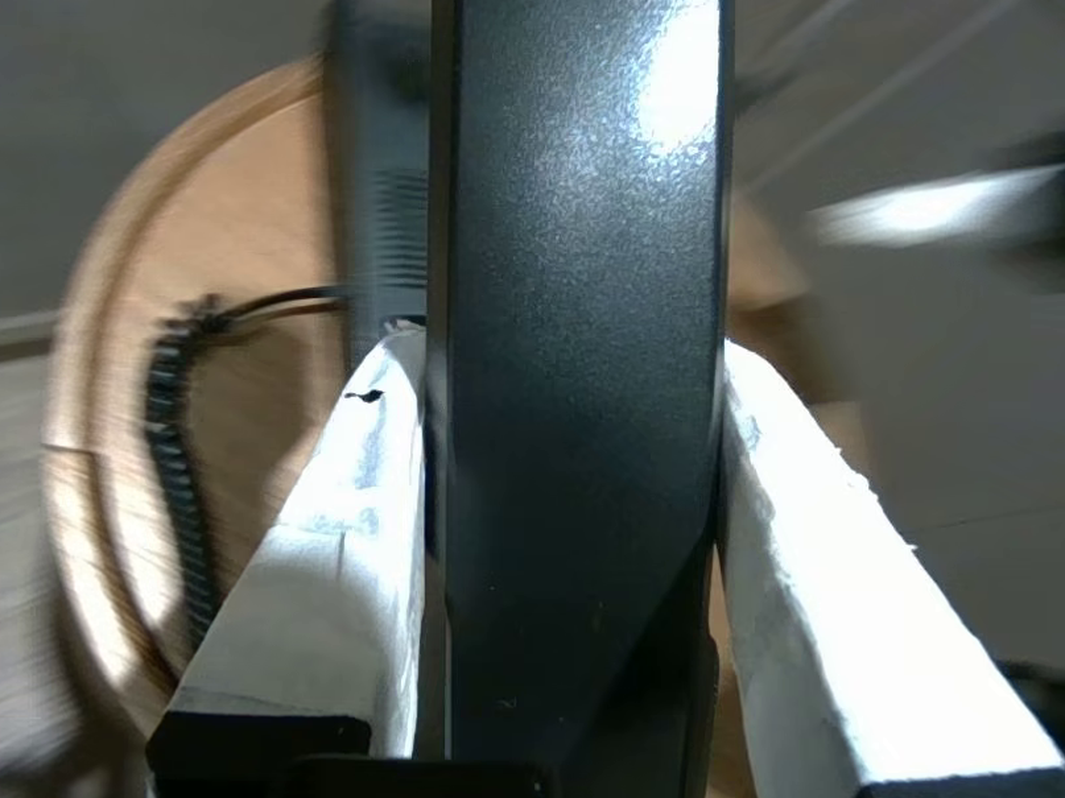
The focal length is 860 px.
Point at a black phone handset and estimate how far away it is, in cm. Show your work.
Position in the image: (581, 310)
Edges: (432, 374), (715, 380)
Span in the image = √((715 - 432)² + (380 - 374)²) = 283 px
Physical span ≈ 3.5 cm
Distance from the camera = focal length × physical span / span in the image = 860 × 3.5 / 283 = 10.6 cm
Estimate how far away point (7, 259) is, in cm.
64.9
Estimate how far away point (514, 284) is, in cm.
10.6
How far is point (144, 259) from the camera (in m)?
0.360
